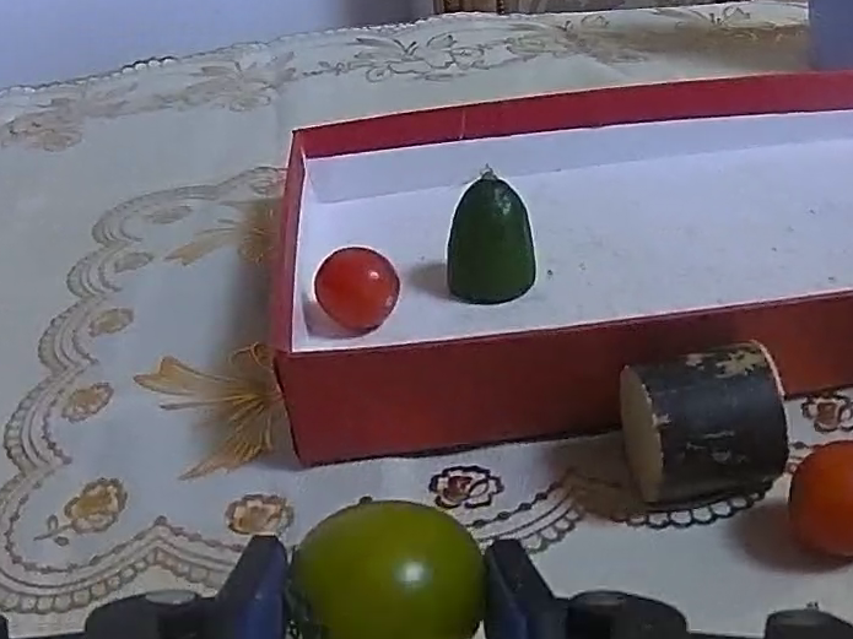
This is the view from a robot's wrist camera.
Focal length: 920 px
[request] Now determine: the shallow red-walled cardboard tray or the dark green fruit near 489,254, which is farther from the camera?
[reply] The dark green fruit.
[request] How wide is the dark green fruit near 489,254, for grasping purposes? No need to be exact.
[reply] Roughly 3 cm.
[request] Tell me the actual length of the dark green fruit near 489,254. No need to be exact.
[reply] Roughly 4 cm.
